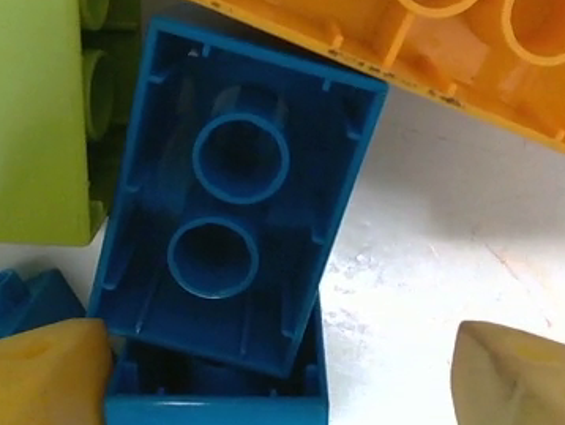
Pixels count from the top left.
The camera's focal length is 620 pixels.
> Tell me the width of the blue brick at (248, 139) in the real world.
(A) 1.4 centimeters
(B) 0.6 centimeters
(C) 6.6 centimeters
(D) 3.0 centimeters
D
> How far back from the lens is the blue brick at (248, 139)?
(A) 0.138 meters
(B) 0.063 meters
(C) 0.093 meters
C
